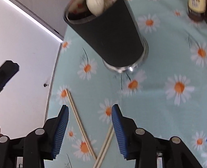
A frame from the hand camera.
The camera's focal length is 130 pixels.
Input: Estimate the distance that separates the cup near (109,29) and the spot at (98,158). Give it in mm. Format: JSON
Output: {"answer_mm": 250}
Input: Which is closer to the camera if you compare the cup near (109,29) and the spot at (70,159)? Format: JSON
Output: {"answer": "cup near (109,29)"}
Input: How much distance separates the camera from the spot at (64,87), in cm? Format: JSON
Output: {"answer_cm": 34.7}
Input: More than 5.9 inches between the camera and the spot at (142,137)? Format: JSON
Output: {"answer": false}
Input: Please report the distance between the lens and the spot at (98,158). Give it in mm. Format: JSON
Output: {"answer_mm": 238}
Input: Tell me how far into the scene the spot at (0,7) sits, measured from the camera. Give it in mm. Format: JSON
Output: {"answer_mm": 861}
